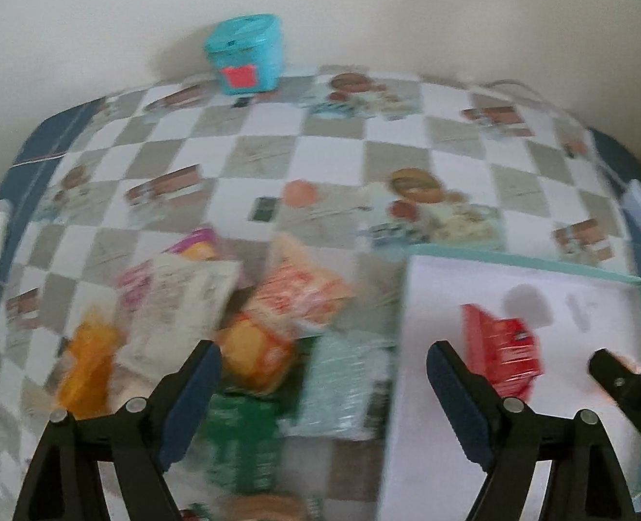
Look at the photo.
* **red snack packet pixel:** (503, 349)
* **teal box visible:** yes
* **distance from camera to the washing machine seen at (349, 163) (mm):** can't see any washing machine
* **d(the surface at (537, 368), the surface at (454, 386)) (mm):** 115
